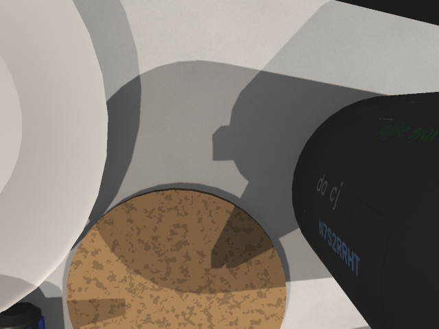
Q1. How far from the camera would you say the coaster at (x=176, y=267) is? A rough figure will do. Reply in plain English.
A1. Looks like 159 millimetres.

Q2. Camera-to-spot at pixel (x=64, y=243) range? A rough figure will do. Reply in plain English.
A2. Around 143 millimetres.

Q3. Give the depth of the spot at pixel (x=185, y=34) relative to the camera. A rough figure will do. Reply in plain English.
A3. Its depth is about 150 millimetres.

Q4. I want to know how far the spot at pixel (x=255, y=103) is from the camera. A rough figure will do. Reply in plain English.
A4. Estimated at 155 millimetres.

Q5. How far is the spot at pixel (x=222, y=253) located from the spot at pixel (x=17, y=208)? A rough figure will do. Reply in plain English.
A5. 81 millimetres or so.

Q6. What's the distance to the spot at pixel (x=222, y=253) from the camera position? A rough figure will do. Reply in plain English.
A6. Approximately 159 millimetres.

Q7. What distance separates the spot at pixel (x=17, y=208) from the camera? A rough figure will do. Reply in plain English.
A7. The camera is 149 millimetres from the spot at pixel (x=17, y=208).

